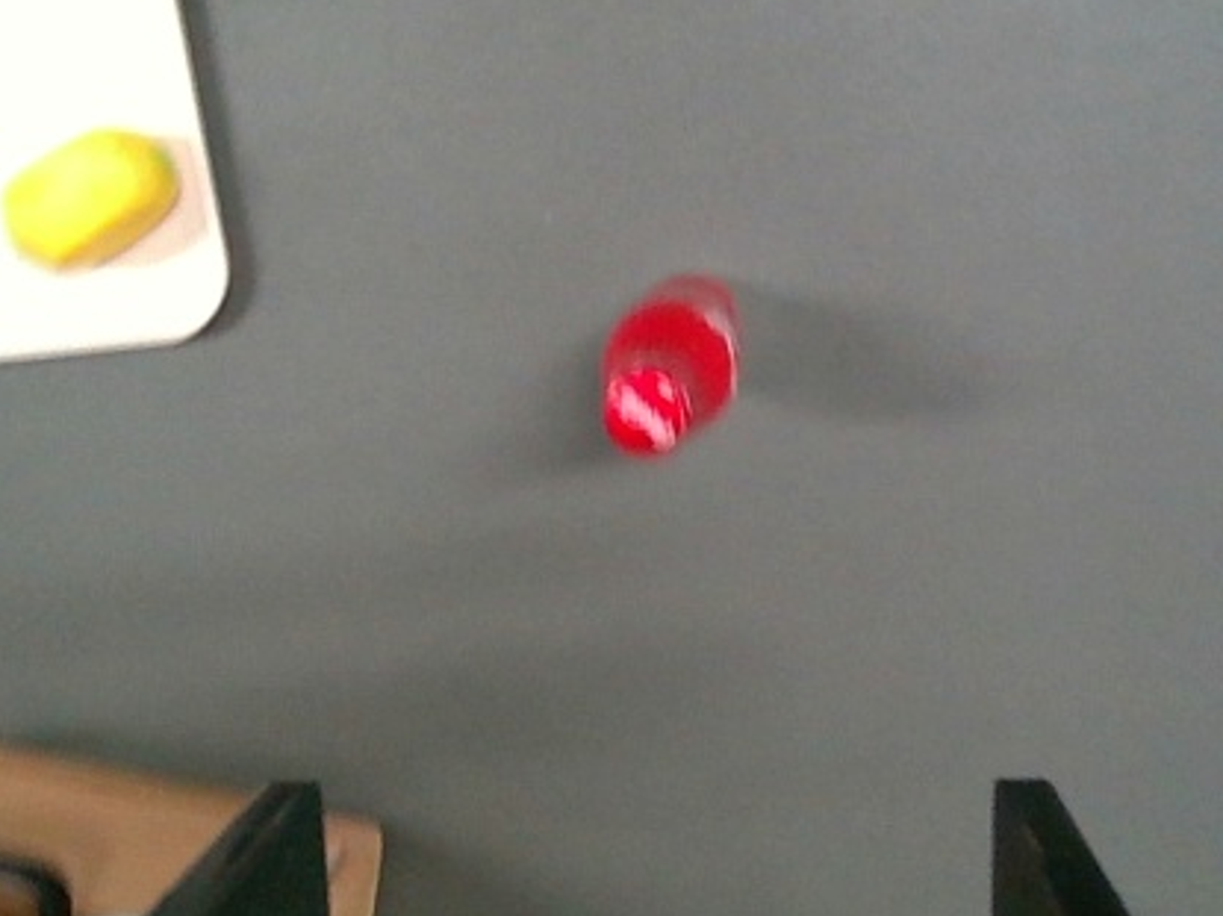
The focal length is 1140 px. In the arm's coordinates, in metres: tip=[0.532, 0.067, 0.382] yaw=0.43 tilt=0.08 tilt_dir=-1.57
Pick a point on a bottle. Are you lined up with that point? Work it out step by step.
Bottle: pixel (667, 369)
Spot straight below the gripper: (718, 408)
Error right in the image ~ -0.015 m
Error up in the image ~ 0.020 m
Image right, in the arm's axes = (cos(yaw), sin(yaw)) = (cos(0.43), sin(0.43)) = (0.909, 0.417)
Image up, in the arm's axes = (-sin(yaw), cos(yaw)) = (-0.417, 0.909)
Move = error right * image right + error up * image up = -0.015 * (0.909, 0.417) + 0.020 * (-0.417, 0.909) = (-0.022, 0.012) m
New position = tip + move = (0.532, 0.067) + (-0.022, 0.012) = (0.510, 0.079) m
Distance to move = sqrt((-0.022)**2 + 0.012**2) = 0.025 m
Lined up (within 0.02 m)? 0.025 >= 0.02, so no
